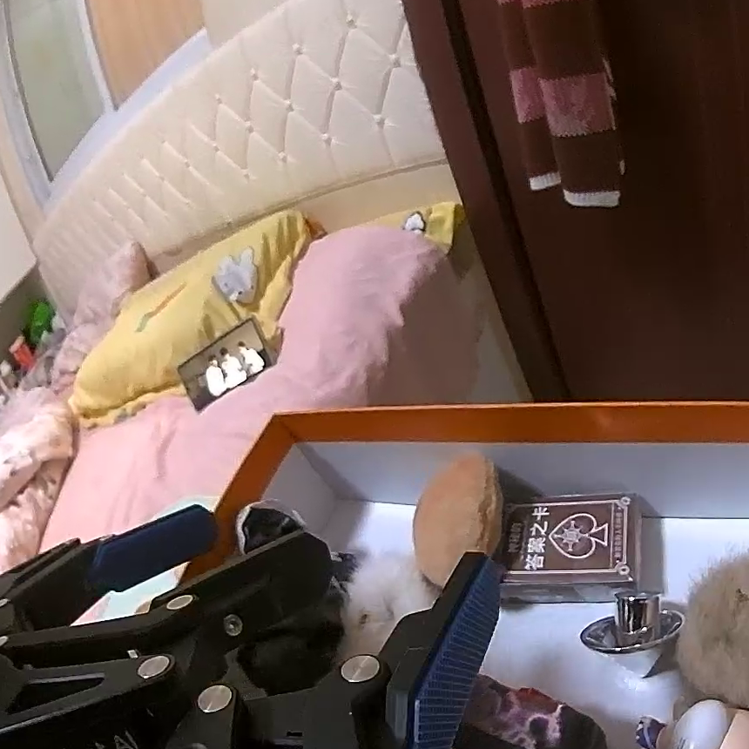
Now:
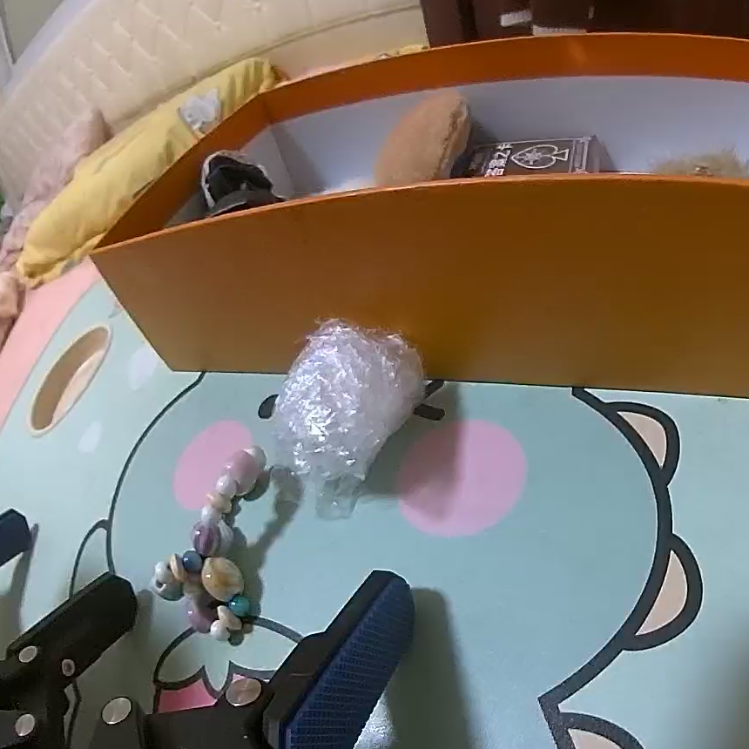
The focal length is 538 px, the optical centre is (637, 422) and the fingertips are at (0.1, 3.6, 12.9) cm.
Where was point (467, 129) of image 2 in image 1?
[499, 510]
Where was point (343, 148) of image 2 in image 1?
[373, 474]
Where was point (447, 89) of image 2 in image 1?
[473, 447]
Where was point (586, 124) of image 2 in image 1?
[624, 481]
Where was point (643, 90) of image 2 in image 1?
[677, 455]
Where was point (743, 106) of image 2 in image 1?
out of view
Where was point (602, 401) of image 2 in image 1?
out of view
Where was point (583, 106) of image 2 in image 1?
[618, 466]
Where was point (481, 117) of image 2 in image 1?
[513, 470]
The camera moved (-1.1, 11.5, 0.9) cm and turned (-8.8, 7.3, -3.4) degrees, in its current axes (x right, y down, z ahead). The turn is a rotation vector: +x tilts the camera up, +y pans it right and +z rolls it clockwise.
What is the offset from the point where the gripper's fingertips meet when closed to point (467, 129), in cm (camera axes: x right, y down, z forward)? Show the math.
Same point in image 1: (499, 510)
Lens distortion: too large to triangulate
Estimated depth ≈ 18.0 cm
Right of the camera ≈ -6.7 cm
Down from the camera ≈ -11.5 cm
Offset = (right, down, depth) - fingertips = (-6.7, -11.5, 18.0) - (0.1, 3.6, 12.9) = (-6.8, -15.1, 5.1) cm
If I closed now, would that point be between the fingertips? no
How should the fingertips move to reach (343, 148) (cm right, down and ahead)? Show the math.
Same point in image 1: (373, 474)
Lens distortion: too large to triangulate
Estimated depth ≈ 20.7 cm
Right of the camera ≈ -14.2 cm
Down from the camera ≈ -13.3 cm
Offset = (right, down, depth) - fingertips = (-14.2, -13.3, 20.7) - (0.1, 3.6, 12.9) = (-14.3, -16.9, 7.8) cm
If I closed now, would that point be between the fingertips? no
